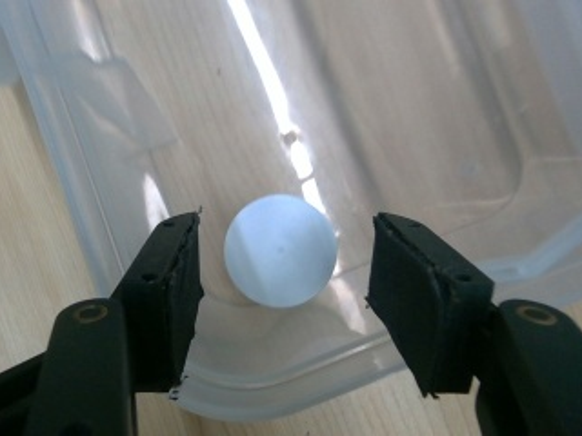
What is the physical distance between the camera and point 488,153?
20.9cm

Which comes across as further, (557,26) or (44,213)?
(557,26)

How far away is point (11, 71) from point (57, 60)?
6.3 centimetres

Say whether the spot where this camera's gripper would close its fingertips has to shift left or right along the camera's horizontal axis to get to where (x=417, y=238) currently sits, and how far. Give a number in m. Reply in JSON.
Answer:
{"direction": "right", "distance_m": 0.030}

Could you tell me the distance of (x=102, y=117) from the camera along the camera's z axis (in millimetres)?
186

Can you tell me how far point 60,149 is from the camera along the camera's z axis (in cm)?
18.4

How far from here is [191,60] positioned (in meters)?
0.192

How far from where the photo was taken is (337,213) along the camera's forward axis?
19.9cm

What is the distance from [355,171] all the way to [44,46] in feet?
0.541

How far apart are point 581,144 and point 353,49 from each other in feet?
0.412

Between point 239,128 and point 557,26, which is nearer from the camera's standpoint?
point 239,128

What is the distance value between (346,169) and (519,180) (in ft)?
0.290

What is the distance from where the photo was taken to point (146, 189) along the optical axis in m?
0.188

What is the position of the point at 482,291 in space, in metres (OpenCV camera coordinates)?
(0.033, 0.013, 0.072)

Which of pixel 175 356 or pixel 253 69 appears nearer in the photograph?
pixel 175 356

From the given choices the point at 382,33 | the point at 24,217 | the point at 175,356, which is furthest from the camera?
the point at 382,33

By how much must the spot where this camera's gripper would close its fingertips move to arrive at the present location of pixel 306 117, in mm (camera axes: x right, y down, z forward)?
(10, -57, 86)

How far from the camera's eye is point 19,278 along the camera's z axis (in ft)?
0.591

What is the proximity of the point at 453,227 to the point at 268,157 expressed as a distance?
9.9cm

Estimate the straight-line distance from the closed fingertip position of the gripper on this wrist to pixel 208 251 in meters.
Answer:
0.088

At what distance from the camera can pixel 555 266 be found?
8.30 inches

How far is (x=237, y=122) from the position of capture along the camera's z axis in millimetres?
194

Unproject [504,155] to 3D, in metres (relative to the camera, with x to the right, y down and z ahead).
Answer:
(0.107, -0.032, 0.211)

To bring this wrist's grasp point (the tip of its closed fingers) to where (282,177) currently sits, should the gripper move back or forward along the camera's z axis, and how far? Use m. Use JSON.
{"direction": "forward", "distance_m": 0.083}

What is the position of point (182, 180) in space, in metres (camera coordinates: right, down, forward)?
(-0.054, -0.018, 0.190)

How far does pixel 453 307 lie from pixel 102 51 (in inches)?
7.65

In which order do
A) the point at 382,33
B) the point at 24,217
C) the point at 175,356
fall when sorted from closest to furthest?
the point at 175,356 < the point at 24,217 < the point at 382,33
